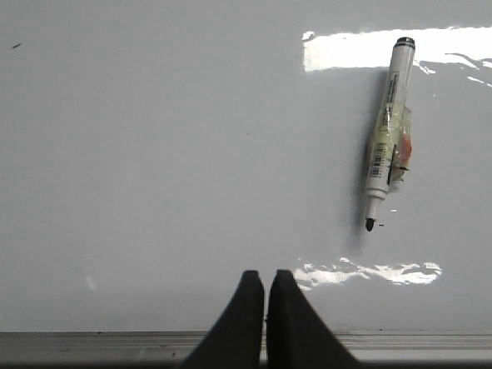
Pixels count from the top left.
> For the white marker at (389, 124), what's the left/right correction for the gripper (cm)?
8.2 to the right
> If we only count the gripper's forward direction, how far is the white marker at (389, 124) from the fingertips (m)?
0.166
